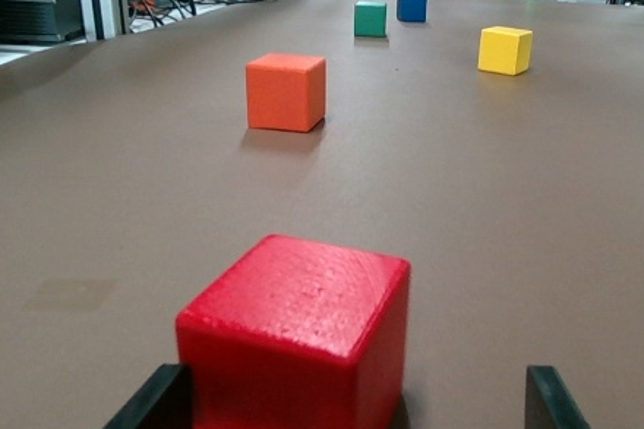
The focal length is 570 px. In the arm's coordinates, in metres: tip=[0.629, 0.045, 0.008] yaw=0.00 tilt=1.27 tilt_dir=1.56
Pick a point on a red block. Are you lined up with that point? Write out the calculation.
Red block: at (291, 341)
Spot straight below the gripper: (360, 378)
Offset right in the image: about -0.015 m
Offset up in the image: about -0.023 m, ignoring height (the point only appears above the landing spot because of the viewpoint)
Image right, in the arm's axes = (cos(yaw), sin(yaw)) = (cos(0.00), sin(0.00)) = (1.000, 0.000)
Image up, in the arm's axes = (-sin(yaw), cos(yaw)) = (0.000, 1.000)
Move = offset right * image right + offset up * image up = -0.015 * (1.000, 0.000) + (-0.023) * (0.000, 1.000) = (-0.015, -0.023) m
New position = tip + move = (0.629, 0.045) + (-0.015, -0.023) = (0.614, 0.022) m
Distance to move = sqrt((-0.015)^2 + (-0.023)^2) = 0.027 m
Lined up (within 0.02 m)? 0.027 >= 0.02, so no
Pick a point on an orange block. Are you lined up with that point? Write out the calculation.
Orange block: at (284, 84)
Spot straight below the gripper: (360, 378)
Offset right in the image: about -0.072 m
Offset up in the image: about 0.279 m
Image right, in the arm's axes = (cos(yaw), sin(yaw)) = (cos(0.00), sin(0.00)) = (1.000, 0.000)
Image up, in the arm's axes = (-sin(yaw), cos(yaw)) = (0.000, 1.000)
Move = offset right * image right + offset up * image up = -0.072 * (1.000, 0.000) + 0.279 * (0.000, 1.000) = (-0.072, 0.279) m
New position = tip + move = (0.629, 0.045) + (-0.072, 0.279) = (0.557, 0.324) m
Distance to move = sqrt((-0.072)^2 + 0.279^2) = 0.288 m
Lined up (within 0.02 m)? 0.288 >= 0.02, so no
